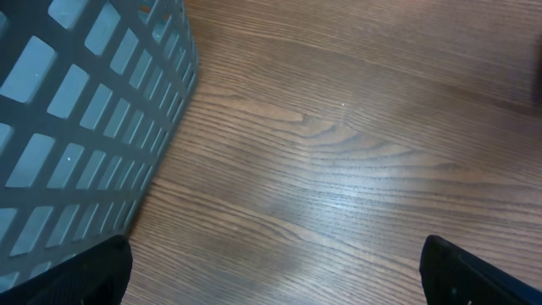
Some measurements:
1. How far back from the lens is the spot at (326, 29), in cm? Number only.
34.3
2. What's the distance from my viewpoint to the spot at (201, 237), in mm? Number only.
299
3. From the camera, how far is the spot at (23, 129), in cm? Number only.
11.7
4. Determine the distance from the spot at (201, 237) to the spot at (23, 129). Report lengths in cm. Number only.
21.1
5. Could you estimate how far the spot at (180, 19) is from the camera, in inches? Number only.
8.5
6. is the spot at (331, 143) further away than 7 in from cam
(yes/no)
yes
